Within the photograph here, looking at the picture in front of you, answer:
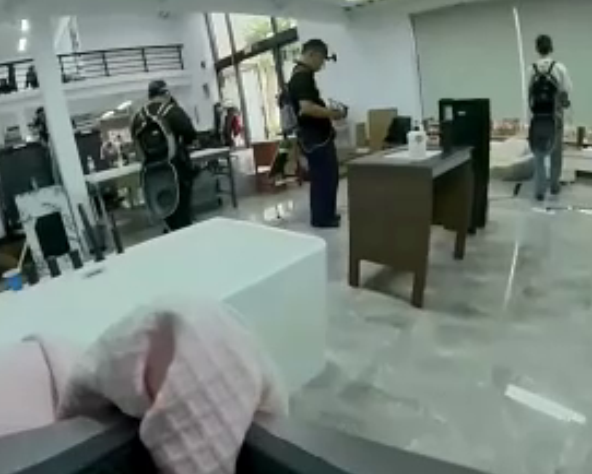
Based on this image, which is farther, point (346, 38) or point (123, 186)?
point (346, 38)

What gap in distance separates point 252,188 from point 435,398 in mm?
4057

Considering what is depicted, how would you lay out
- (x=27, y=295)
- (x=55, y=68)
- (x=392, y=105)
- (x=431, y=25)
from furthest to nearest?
(x=392, y=105) > (x=431, y=25) > (x=55, y=68) > (x=27, y=295)

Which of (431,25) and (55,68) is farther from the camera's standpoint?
(431,25)

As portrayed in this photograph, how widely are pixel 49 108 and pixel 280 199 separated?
297.7 cm

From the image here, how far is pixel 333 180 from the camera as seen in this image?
9.939 ft

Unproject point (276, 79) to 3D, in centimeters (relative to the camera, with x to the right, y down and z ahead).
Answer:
(-23.0, -264.5, 540.1)

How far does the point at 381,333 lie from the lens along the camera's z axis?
1636 mm

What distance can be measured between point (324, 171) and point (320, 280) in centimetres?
186.5

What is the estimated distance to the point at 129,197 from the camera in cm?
373.2

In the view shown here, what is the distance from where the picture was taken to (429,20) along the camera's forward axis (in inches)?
188.26

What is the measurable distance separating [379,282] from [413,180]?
28.16 inches

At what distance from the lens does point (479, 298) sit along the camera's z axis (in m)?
1.869

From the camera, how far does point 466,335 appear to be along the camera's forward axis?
157.2 cm

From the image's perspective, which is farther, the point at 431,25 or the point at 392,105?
the point at 392,105

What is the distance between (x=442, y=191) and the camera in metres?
2.314

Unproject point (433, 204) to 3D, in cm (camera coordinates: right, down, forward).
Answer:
(96.3, -22.4, 238.2)

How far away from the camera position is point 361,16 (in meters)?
5.248

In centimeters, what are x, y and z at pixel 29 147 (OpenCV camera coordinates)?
(-280.8, -103.1, 275.3)

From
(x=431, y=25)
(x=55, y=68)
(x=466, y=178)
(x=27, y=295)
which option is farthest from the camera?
(x=431, y=25)

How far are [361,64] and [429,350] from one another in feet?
17.676

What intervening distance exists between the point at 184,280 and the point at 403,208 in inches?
45.65

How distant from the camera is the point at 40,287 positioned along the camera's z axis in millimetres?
1029
